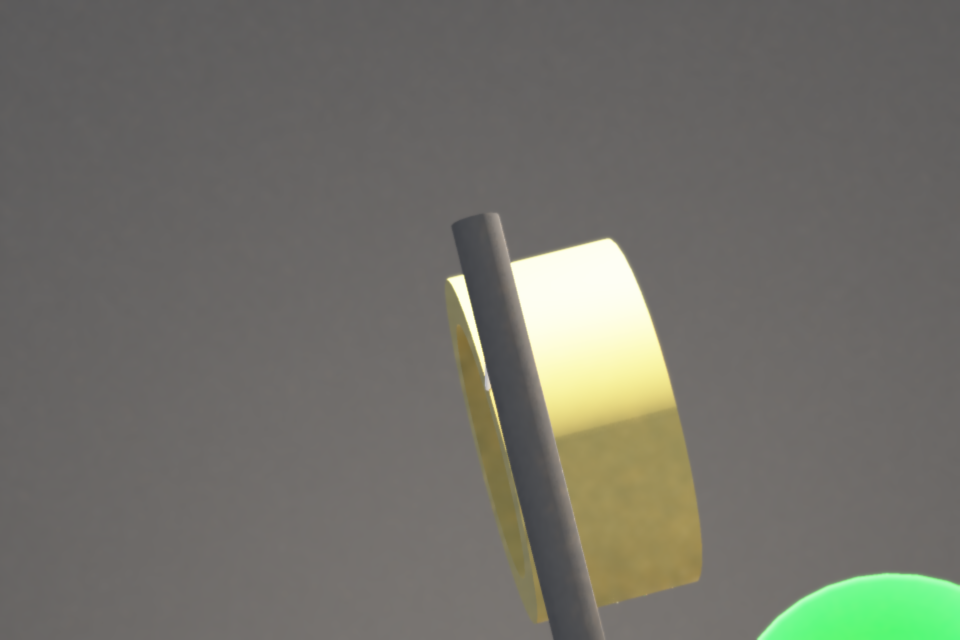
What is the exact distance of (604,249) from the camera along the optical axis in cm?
71.9

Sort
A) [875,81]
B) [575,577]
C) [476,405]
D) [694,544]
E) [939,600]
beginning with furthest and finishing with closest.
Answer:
[875,81] > [939,600] > [476,405] > [694,544] > [575,577]

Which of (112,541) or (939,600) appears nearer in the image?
(939,600)

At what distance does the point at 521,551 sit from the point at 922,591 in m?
0.34

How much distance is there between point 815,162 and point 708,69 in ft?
0.35

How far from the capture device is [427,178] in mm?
1819

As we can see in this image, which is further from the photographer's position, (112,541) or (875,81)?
(875,81)

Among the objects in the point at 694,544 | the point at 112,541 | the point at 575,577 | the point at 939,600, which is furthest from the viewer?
the point at 112,541

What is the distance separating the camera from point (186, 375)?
5.777 feet

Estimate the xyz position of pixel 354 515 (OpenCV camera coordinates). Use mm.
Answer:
(-85, 133, 1718)

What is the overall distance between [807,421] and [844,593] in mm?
704

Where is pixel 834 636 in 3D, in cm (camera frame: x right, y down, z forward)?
(14.6, 13.0, 104.2)

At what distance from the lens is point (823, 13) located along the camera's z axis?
6.126 ft

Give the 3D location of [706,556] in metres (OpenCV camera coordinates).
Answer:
(0.152, 0.159, 1.702)

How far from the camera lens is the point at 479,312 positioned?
23.61 inches

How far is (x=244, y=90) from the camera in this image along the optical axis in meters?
1.85

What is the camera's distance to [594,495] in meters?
0.69

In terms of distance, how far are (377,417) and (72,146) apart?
309 mm

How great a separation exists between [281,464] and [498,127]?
0.30 metres

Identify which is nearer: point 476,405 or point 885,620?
point 476,405

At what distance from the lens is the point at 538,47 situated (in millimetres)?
1860

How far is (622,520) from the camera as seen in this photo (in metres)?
0.69
